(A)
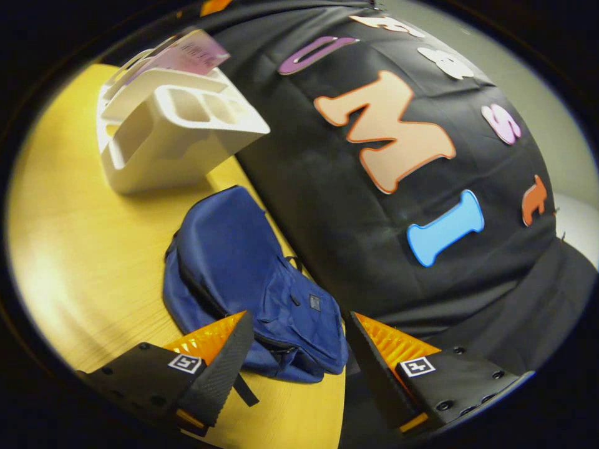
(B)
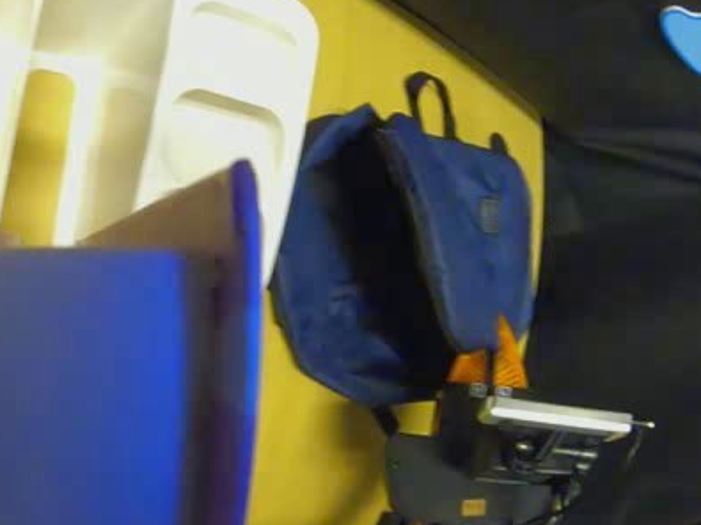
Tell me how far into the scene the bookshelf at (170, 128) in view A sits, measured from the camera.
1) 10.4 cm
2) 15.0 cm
2
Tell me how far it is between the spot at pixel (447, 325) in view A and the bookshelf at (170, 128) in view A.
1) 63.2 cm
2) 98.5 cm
2
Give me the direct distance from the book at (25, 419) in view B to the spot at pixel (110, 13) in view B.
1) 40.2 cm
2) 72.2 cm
1
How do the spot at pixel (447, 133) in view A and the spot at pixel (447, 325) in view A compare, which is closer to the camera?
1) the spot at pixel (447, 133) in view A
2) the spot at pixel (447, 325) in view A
1
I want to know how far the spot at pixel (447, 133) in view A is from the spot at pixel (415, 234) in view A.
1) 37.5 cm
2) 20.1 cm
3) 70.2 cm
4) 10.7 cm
1
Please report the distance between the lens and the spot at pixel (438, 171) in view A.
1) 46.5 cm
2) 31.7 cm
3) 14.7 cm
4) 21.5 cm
1
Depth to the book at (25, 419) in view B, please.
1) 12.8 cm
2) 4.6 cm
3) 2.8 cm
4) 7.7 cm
2
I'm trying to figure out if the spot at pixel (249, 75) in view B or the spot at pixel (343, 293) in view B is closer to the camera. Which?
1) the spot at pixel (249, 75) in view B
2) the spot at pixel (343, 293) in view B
1
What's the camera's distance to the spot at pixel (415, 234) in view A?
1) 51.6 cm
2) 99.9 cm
1
